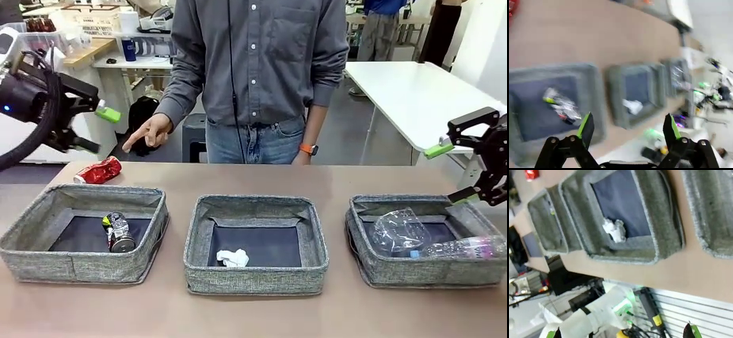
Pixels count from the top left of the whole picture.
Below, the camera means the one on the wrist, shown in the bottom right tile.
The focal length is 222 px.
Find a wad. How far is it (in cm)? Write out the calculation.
Pixel: (614, 229)
Edge pixels: (614, 222), (614, 242)
Size in the image = 242 - 222 = 20 px
Real size ≈ 5.1 cm
Distance = focal length * real size / size in the image = 222 * 5.1 / 20 = 56.6 cm
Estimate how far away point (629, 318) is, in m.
0.94
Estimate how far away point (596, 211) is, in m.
0.58
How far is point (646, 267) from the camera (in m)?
0.52
